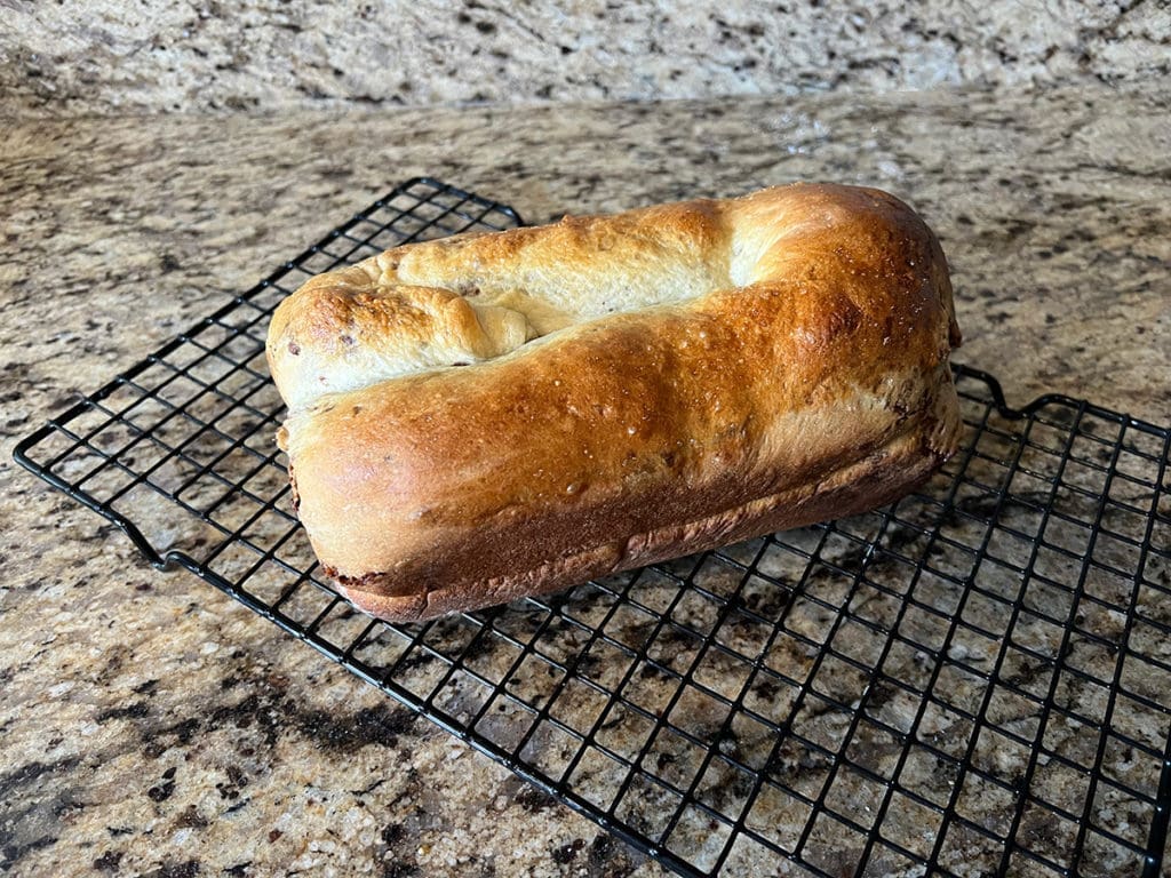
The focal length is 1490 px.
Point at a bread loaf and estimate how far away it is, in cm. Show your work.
Pixel: (608, 391)
Edge pixels: (291, 456), (952, 321)
Apparent span = √((952 - 291)² + (456 - 321)²) = 675 px
Actual span ≈ 21.5 cm
Distance from the camera = focal length · actual span / apparent span = 1490 · 21.5 / 675 = 47.5 cm
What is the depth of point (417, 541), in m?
0.444
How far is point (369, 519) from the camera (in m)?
0.443
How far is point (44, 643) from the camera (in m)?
0.499
